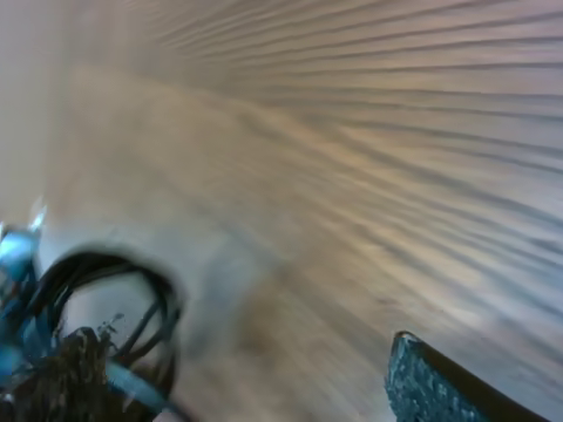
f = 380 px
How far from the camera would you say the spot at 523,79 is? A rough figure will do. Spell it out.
twelve centimetres
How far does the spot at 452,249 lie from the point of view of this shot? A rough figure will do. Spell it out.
thirteen centimetres
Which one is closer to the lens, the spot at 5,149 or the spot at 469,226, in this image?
the spot at 469,226
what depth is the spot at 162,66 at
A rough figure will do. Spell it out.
thirty-four centimetres
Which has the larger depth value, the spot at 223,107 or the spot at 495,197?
the spot at 223,107
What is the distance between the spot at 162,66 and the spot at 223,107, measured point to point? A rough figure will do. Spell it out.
thirteen centimetres
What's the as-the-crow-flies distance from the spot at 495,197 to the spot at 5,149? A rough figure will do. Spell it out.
eighty-seven centimetres
